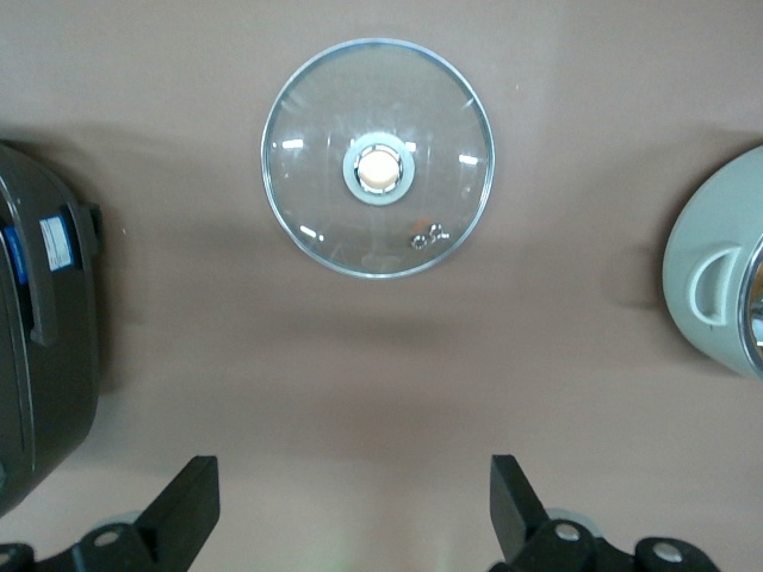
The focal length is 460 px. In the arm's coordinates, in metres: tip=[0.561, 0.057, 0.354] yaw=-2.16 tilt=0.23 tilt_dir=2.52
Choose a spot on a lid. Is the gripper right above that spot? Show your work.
Lid: at (377, 157)
Going straight down, the gripper lands at: (377, 245)
Error right in the picture ≈ 0.003 m
Error up in the picture ≈ 0.093 m
Picture right, in the arm's axes = (cos(yaw), sin(yaw)) = (cos(-2.16), sin(-2.16)) = (-0.556, -0.831)
Picture up, in the arm's axes = (-sin(yaw), cos(yaw)) = (0.831, -0.556)
Move = error right · picture right + error up · picture up = 0.003 · (-0.556, -0.831) + 0.093 · (0.831, -0.556) = (0.076, -0.054) m
New position = tip + move = (0.561, 0.057) + (0.076, -0.054) = (0.637, 0.003) m
Distance to move = √(0.076² + (-0.054)²) = 0.093 m
Lined up (within 0.02 m)? 0.093 ≥ 0.02, so no
